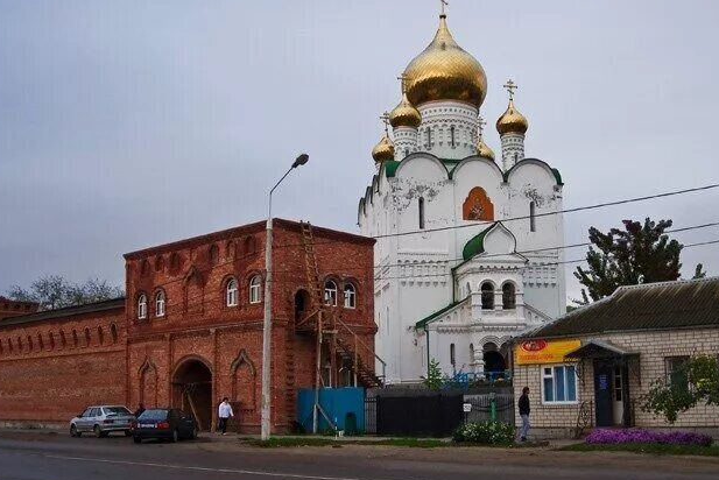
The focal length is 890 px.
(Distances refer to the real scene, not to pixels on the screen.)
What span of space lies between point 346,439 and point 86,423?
1324 cm

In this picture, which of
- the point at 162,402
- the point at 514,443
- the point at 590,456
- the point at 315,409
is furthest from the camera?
the point at 162,402

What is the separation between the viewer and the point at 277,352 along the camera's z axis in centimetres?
3204

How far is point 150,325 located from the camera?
126 ft

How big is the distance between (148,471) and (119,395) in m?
23.7

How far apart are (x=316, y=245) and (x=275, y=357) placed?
467 centimetres

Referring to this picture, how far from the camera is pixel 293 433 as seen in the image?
31.3 metres

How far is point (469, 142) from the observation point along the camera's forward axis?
5225cm

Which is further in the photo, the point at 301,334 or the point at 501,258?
the point at 501,258

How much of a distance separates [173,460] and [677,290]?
1558cm

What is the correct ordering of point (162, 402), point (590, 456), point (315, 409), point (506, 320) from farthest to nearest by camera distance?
point (506, 320) > point (162, 402) > point (315, 409) > point (590, 456)

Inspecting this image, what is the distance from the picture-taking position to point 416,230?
47.7 metres

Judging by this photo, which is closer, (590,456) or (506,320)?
(590,456)

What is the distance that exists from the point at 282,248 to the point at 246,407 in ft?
19.9

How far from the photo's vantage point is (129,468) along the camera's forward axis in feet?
60.1

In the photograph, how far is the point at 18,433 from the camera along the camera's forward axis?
39.6 metres

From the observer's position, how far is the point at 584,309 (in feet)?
91.3

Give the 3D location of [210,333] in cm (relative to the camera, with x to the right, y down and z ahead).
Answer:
(-583, 368, 3491)

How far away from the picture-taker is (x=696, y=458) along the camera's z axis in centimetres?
1849

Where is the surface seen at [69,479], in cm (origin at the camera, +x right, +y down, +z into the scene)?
(-531, 439, 1637)

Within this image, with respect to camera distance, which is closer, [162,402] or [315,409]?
[315,409]

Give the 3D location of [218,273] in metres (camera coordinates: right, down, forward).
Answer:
(-5.56, 1.32, 35.25)

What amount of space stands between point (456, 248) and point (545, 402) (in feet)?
72.2
